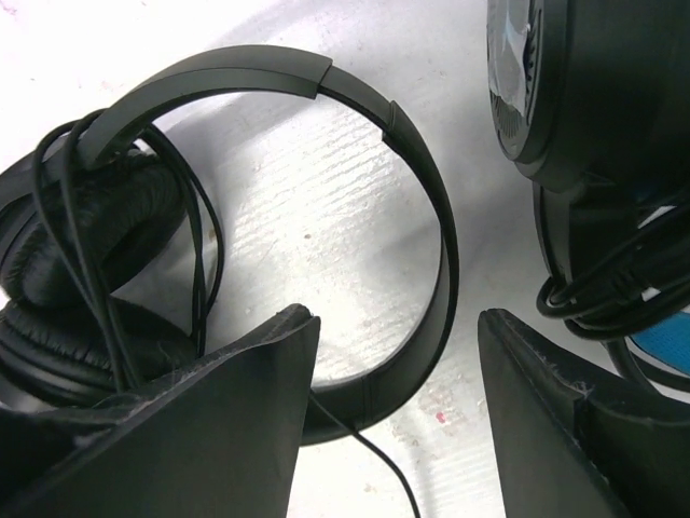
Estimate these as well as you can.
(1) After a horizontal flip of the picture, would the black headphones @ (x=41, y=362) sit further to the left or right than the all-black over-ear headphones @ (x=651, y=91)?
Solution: Right
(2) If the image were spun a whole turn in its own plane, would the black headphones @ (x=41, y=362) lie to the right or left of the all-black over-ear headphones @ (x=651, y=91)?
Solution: Left
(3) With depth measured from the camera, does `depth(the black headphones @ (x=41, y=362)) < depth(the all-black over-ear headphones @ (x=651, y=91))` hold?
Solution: No
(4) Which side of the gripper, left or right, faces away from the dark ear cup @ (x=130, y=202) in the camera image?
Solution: Right
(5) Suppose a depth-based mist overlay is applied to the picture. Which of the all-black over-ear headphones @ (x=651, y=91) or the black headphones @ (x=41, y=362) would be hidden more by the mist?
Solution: The black headphones
